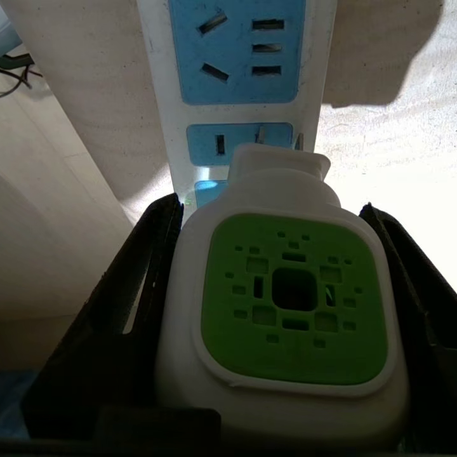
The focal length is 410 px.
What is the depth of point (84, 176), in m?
1.285
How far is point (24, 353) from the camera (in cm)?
196.0
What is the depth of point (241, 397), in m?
0.074
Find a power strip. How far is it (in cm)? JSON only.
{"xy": [240, 63], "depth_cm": 12.5}
